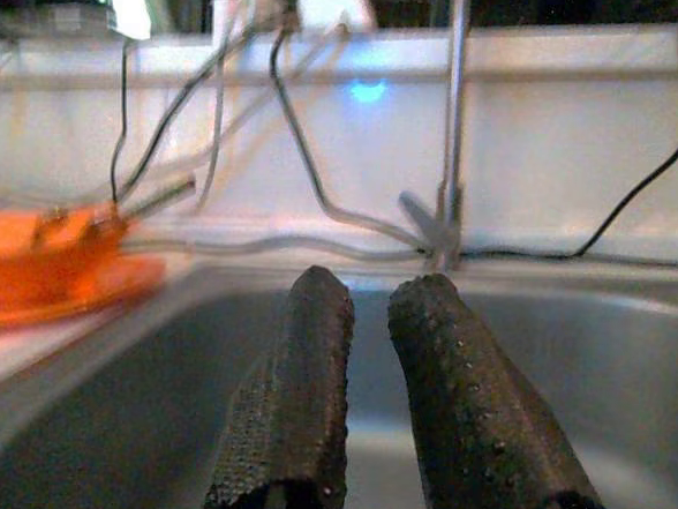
[INFO] depth of pixel (308,176): 52 centimetres
[INFO] pixel (157,106) distance from pixel (658,317): 54 centimetres
[INFO] nearest to cam (pixel (459,353)|pixel (379,189)): pixel (459,353)
[INFO] pixel (658,317) distance to camera: 38 centimetres
[INFO] pixel (405,179) distance to camera: 51 centimetres
[INFO] pixel (92,374) camera depth: 28 centimetres
